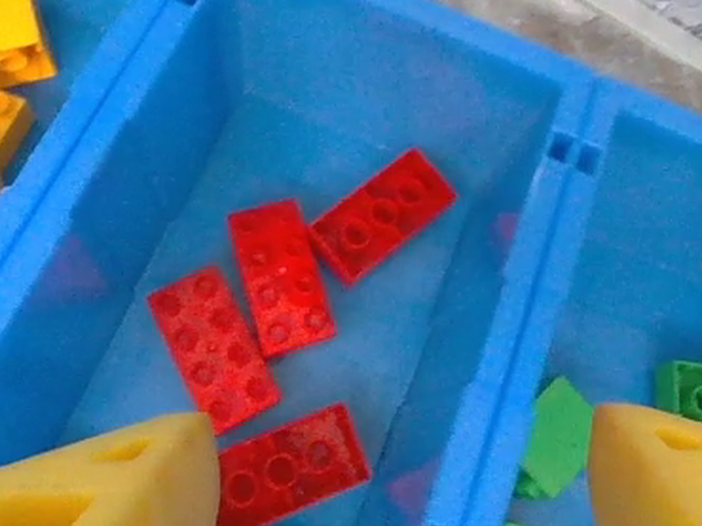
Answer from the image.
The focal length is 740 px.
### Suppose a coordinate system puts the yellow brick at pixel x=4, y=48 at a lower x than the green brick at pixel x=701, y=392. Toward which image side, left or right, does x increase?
right

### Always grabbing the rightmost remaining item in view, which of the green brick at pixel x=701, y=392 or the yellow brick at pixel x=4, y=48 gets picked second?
the yellow brick

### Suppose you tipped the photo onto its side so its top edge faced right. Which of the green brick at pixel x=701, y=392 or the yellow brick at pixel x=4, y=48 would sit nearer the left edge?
the green brick

